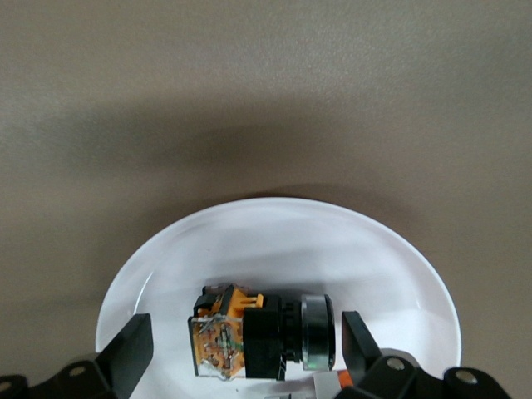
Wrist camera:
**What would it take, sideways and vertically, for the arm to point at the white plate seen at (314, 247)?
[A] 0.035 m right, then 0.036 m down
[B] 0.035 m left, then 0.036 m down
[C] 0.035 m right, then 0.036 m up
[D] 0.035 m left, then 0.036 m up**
[C] 0.035 m right, then 0.036 m up

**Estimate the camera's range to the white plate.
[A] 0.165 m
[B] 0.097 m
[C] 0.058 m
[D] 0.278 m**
[A] 0.165 m

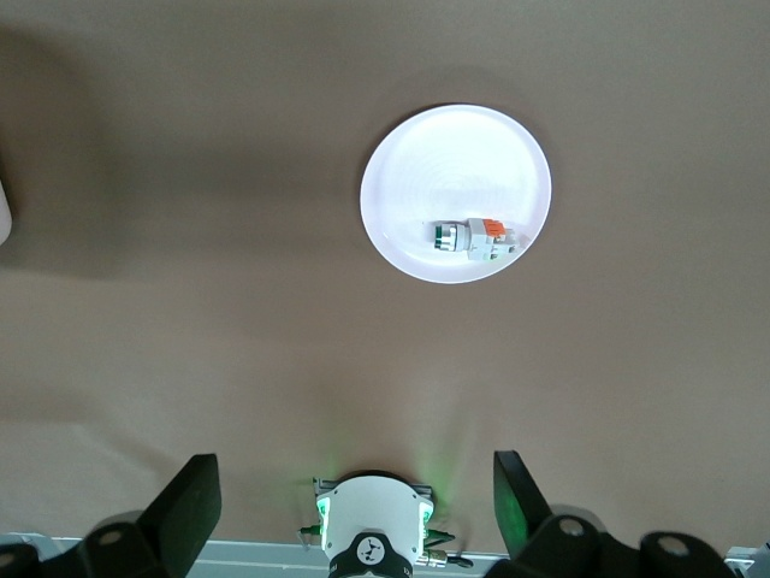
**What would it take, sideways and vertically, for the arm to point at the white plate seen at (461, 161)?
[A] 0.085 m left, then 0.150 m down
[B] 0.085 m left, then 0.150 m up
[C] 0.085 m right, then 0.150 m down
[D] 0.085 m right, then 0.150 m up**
[D] 0.085 m right, then 0.150 m up

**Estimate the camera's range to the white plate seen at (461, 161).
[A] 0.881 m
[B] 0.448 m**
[B] 0.448 m

